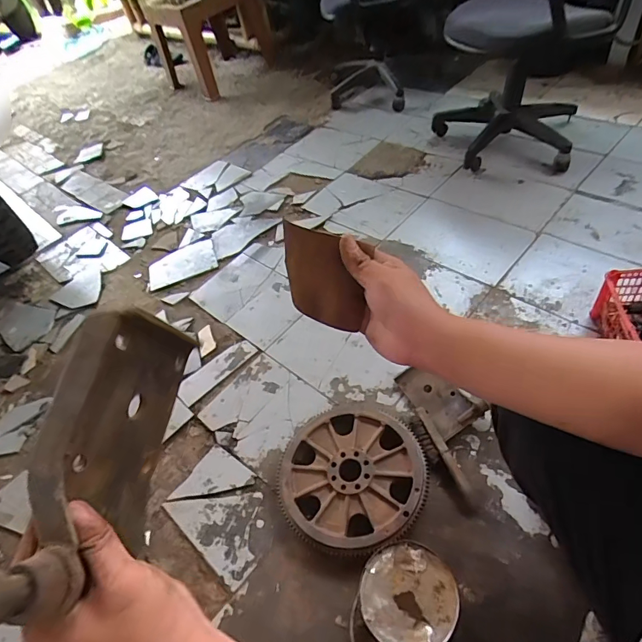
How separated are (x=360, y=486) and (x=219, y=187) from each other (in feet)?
4.245

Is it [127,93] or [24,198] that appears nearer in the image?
[24,198]

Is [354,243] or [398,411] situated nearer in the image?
[354,243]

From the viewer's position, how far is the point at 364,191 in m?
1.464

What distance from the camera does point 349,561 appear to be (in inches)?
32.73

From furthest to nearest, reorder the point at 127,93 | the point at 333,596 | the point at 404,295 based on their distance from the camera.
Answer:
the point at 127,93, the point at 333,596, the point at 404,295

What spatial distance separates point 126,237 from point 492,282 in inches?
50.35

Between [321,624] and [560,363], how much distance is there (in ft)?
2.183

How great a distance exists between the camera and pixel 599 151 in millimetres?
1135

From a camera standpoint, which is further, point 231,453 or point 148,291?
point 148,291

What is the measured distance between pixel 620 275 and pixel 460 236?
1.398 feet

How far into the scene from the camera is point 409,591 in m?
0.668

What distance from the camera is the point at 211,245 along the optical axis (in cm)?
150.6

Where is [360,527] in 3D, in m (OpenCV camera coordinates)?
(0.078, 0.400, 0.831)

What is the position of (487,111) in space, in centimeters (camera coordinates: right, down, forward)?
(47.1, -58.9, 121.8)

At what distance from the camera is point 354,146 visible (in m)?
1.676

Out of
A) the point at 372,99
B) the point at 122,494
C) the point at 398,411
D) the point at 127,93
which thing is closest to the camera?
the point at 122,494

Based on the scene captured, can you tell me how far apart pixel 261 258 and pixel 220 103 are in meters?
1.068

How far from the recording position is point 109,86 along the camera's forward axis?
2.405 metres

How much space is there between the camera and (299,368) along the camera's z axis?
1140 millimetres

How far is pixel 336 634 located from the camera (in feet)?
2.488

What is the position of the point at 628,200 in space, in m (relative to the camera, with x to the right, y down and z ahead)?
(0.777, -0.305, 1.087)

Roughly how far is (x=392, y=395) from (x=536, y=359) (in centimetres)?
64.1
